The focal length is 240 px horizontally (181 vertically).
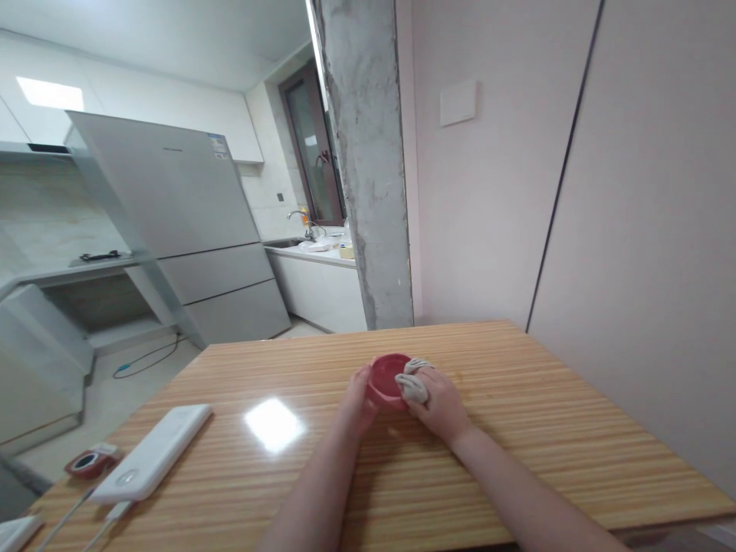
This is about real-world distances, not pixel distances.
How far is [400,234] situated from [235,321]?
4.668ft

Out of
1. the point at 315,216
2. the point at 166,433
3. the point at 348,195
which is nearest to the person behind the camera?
the point at 166,433

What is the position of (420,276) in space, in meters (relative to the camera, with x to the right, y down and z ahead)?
(0.197, 0.001, 0.847)

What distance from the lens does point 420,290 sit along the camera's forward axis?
87.7 centimetres

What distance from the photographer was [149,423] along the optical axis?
48.1cm

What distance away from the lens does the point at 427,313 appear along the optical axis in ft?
2.989

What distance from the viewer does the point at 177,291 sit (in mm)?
1439

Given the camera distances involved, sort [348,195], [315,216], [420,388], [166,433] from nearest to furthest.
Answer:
[420,388] < [166,433] < [348,195] < [315,216]

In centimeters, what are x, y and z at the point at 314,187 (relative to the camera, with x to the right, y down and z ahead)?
(-47.6, -106.3, 216.9)

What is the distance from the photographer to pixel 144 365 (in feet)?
6.302

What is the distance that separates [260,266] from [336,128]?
3.773 ft

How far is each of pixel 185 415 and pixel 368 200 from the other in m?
0.810

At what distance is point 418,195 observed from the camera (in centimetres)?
69.5

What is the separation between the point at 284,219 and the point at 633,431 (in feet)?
8.433

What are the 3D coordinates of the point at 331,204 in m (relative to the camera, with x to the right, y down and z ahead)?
(-0.315, -0.855, 2.157)

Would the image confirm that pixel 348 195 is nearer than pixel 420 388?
No

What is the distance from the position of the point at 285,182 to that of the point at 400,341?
7.302 feet

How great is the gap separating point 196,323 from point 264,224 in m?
1.483

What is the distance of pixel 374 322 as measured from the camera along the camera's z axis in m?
1.096

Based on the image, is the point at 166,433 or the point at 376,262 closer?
the point at 166,433

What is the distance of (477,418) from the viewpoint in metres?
0.391

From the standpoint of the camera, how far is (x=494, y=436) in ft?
1.169
